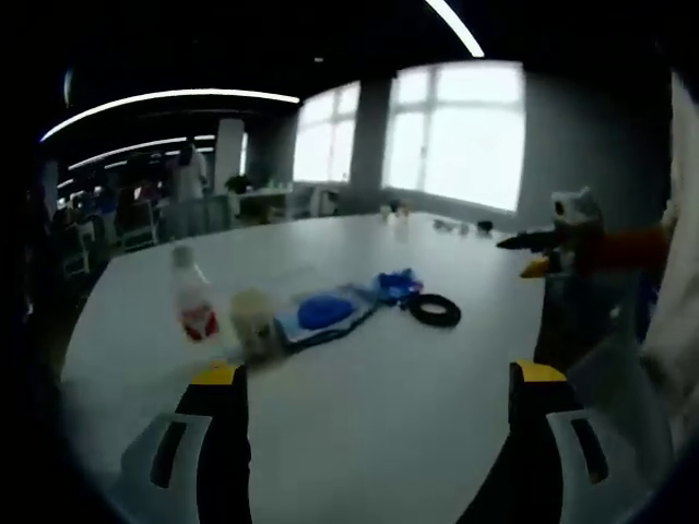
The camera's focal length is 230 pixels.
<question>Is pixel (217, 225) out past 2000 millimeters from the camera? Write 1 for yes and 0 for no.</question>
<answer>0</answer>
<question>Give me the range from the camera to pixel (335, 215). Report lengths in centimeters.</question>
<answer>309.9 centimeters</answer>
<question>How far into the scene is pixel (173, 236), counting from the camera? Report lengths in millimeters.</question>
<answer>915 millimeters</answer>
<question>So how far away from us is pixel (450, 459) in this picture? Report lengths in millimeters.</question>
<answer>174 millimeters</answer>
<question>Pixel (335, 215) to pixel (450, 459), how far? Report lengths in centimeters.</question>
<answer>312.4 centimeters</answer>
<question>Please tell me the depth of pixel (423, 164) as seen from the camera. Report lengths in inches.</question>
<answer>98.1 inches</answer>
